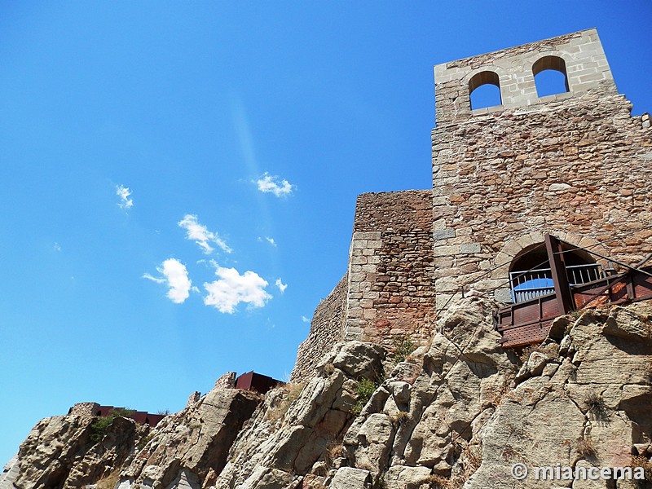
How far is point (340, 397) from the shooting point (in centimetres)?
767

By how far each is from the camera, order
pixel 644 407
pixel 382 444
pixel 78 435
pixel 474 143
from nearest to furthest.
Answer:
pixel 644 407
pixel 382 444
pixel 474 143
pixel 78 435

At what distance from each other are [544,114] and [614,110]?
4.33 feet

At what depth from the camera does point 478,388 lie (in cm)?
598

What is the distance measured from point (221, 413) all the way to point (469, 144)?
9703 millimetres

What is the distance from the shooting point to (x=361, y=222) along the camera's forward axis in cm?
1054

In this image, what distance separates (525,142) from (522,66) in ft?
8.02

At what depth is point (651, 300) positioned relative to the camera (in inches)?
213

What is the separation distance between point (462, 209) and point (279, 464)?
6142mm

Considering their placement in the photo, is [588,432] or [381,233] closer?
[588,432]

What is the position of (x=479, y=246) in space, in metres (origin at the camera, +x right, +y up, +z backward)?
(3.11, -0.04, -8.43)

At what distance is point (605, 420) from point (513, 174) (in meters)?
5.73

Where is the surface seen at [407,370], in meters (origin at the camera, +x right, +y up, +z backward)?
(1.37, -2.12, -7.04)

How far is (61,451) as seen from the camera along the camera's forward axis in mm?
16609

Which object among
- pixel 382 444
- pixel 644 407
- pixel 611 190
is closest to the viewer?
pixel 644 407

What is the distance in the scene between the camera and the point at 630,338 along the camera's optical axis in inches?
197

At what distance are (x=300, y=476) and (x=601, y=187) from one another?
25.7 ft

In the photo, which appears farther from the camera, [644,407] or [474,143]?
[474,143]

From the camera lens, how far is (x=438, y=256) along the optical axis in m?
8.62

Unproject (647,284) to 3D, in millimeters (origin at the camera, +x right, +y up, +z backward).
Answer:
(4241, -521, -5500)

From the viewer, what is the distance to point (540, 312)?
20.2ft

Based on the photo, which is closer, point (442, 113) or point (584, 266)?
point (584, 266)

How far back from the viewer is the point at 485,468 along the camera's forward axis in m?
4.77
